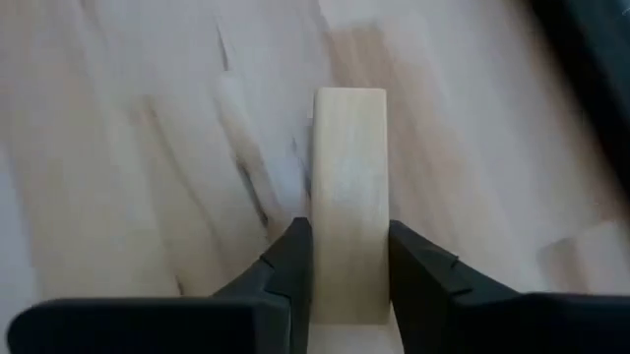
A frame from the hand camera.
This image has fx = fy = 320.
What's the span of the long tan wooden-looking rectangular block @ (350, 198) along its longest direction? 74 millimetres.
Would a 10 millimetres slot accommodate the long tan wooden-looking rectangular block @ (350, 198) widthwise? Write 1 for yes and 0 for no. 0
